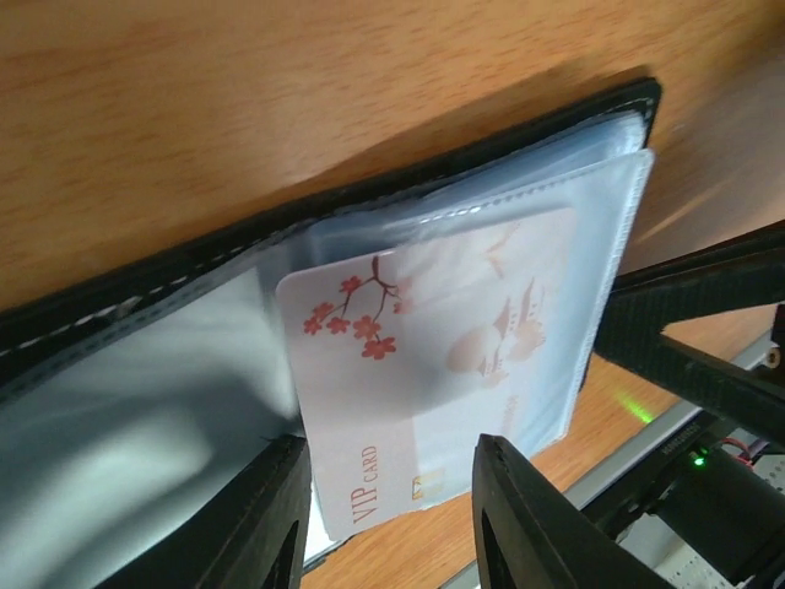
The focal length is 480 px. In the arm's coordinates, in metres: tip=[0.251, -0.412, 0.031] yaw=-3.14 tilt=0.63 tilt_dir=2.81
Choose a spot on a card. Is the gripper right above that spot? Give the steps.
Card: at (415, 340)
Going straight down, the gripper lands at: (375, 439)
Offset right in the image ≈ 0.009 m
Offset up in the image ≈ 0.023 m
Image right, in the arm's axes = (cos(yaw), sin(yaw)) = (cos(-3.14), sin(-3.14)) = (-1.000, -0.002)
Image up, in the arm's axes = (-sin(yaw), cos(yaw)) = (0.002, -1.000)
Move = offset right × image right + offset up × image up = 0.009 × (-1.000, -0.002) + 0.023 × (0.002, -1.000) = (-0.009, -0.023) m
Goal = tip + move = (0.251, -0.412) + (-0.009, -0.023) = (0.242, -0.435) m
Length of the move = √((-0.009)² + (-0.023)²) = 0.025 m
Lined up (within 0.02 m)? 0.025 ≥ 0.02, so no
